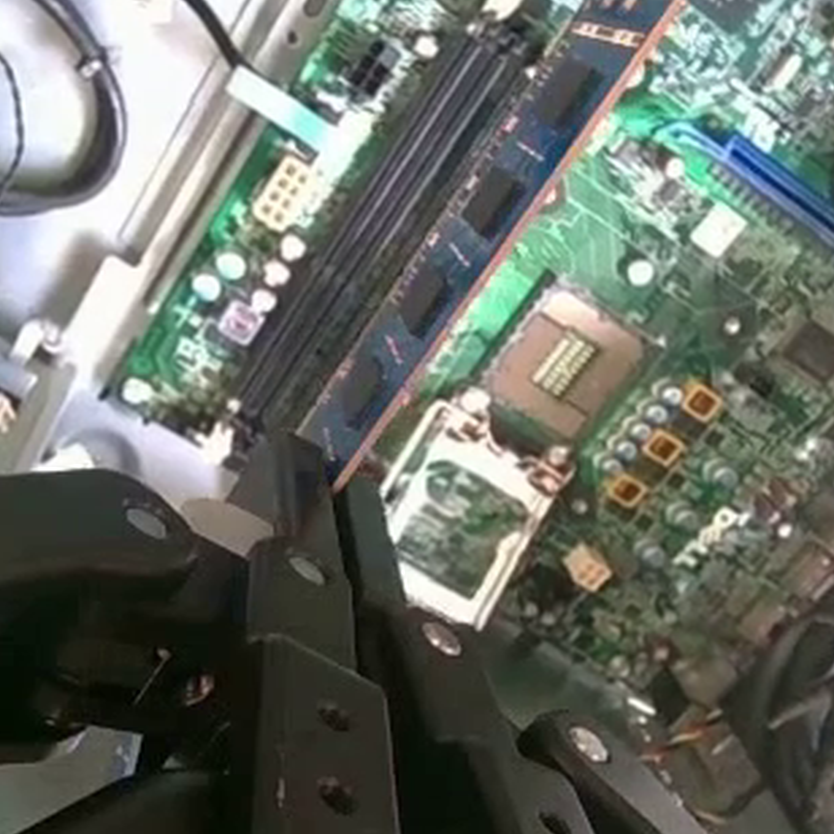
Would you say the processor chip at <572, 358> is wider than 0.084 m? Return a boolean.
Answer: false
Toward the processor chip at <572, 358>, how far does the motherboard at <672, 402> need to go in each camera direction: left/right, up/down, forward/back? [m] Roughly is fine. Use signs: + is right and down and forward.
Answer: -0.03, -0.01, 0.00
